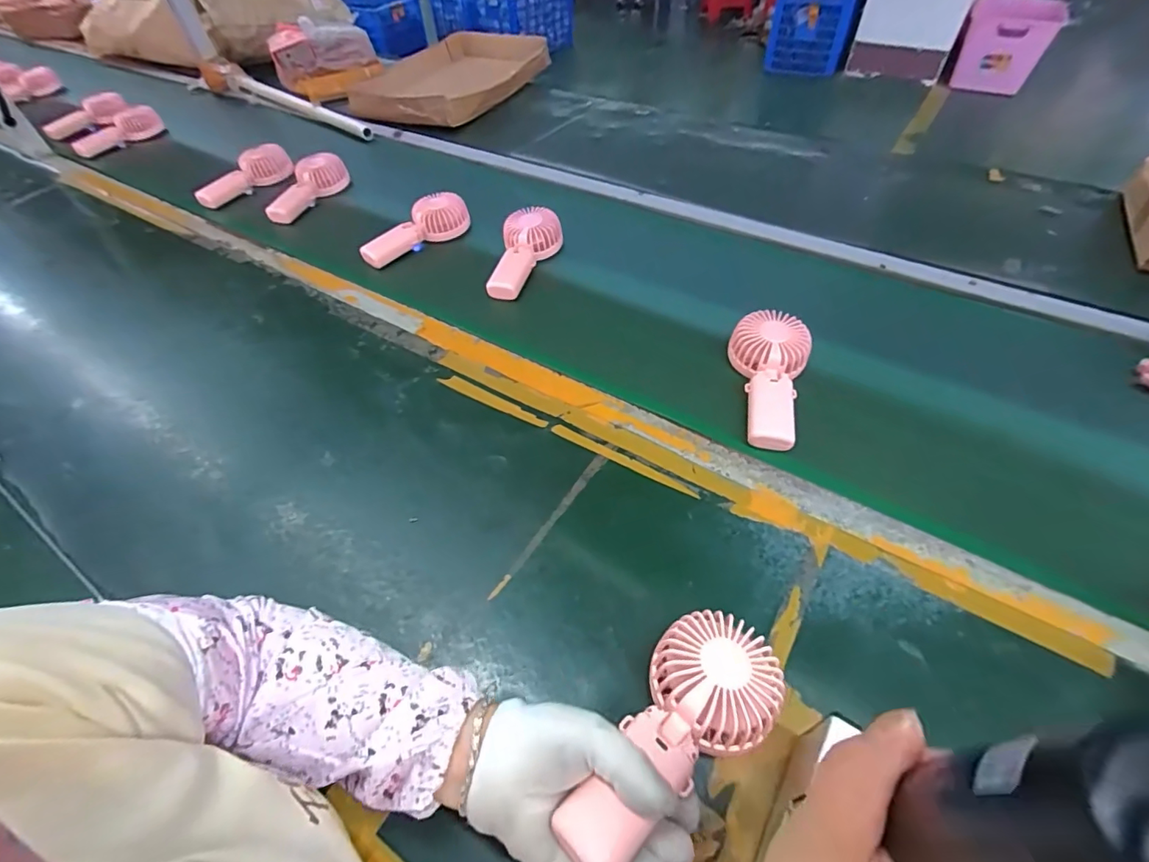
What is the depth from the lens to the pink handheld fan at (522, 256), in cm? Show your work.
Edges: (540, 206), (513, 300)
Physical size across the view ≈ 14.5 cm
Size in the image = √((540 − 513)² + (300 − 206)²) = 98 px
Focal length ≈ 500 px
Distance from the camera = focal length × physical size / size in the image = 500 × 14.5 / 98 = 74.0 cm
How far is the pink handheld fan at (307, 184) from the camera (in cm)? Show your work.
Edges: (265, 214), (344, 163)
Physical size across the view ≈ 16.9 cm
Size in the image = √((344 − 265)² + (214 − 163)²) = 94 px
Distance from the camera = focal length × physical size / size in the image = 500 × 16.9 / 94 = 89.9 cm
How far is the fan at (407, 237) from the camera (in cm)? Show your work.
Edges: (359, 251), (467, 207)
Physical size across the view ≈ 18.7 cm
Size in the image = √((467 − 359)² + (251 − 207)²) = 117 px
Distance from the camera = focal length × physical size / size in the image = 500 × 18.7 / 117 = 79.9 cm
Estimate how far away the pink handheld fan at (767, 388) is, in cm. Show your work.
Edges: (775, 310), (752, 446)
Physical size across the view ≈ 15.3 cm
Size in the image = √((775 − 752)² + (446 − 310)²) = 138 px
Distance from the camera = focal length × physical size / size in the image = 500 × 15.3 / 138 = 55.4 cm
